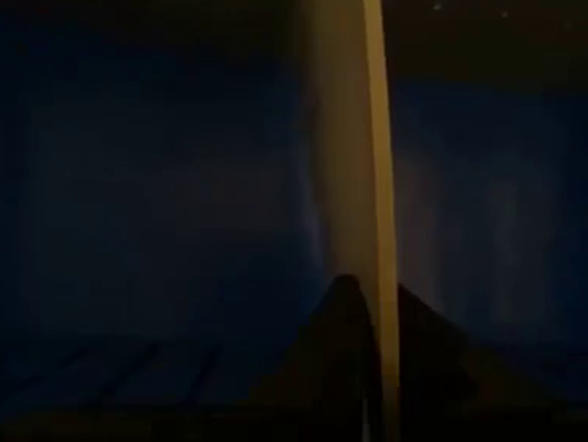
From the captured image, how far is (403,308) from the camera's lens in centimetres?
8.7

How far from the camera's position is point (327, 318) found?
8.2cm

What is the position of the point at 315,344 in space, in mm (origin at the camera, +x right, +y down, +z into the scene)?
(3, 18, 73)

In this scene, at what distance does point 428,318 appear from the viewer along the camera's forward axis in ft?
0.264

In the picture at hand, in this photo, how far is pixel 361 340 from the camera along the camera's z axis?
0.077 metres

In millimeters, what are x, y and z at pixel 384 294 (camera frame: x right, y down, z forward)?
(14, 11, 77)

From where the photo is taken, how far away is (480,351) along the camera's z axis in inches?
2.74

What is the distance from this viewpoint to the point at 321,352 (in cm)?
7.0

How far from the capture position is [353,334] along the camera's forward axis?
76mm

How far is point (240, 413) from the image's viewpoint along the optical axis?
3.5cm

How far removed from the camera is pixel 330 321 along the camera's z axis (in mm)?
81

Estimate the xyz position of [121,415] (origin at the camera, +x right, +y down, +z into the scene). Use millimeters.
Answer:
(-12, 14, 36)
